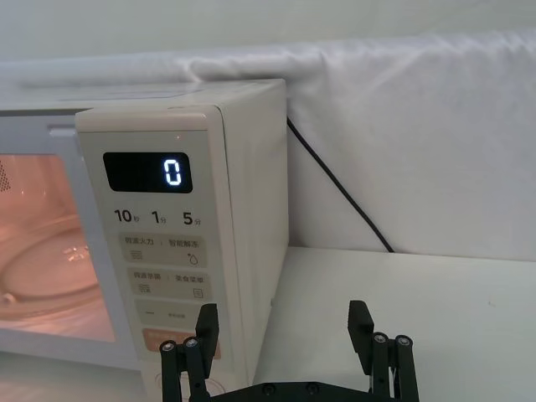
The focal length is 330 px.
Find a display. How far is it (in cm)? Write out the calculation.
Position in the image: (140, 172)
Edges: (147, 152), (147, 192)
Size in pixels = 192 - 152 = 40 px
True size ≈ 2.3 cm
Depth = focal length · true size / size in pixels = 330 · 2.3 / 40 = 19.0 cm
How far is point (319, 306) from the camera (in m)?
0.398
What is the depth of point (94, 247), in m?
0.214
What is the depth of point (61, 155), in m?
0.191
